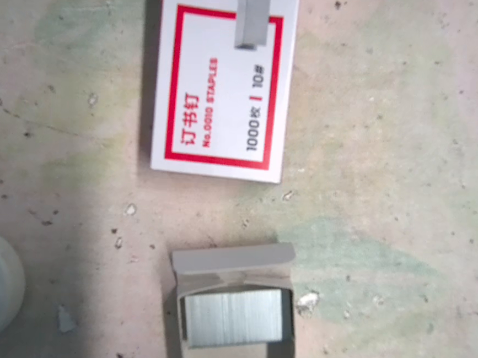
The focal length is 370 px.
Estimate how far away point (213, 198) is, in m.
0.097
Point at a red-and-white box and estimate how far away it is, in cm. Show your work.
Pixel: (220, 82)
Opposite edges: (159, 45), (292, 56)
Span in pixels = √((292 − 159)² + (56 − 45)²) = 133 px
Real span ≈ 3.0 cm
Depth = focal length × real span / span in pixels = 370 × 3.0 / 133 = 8.3 cm
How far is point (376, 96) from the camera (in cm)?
9.8
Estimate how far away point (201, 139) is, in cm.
8.4
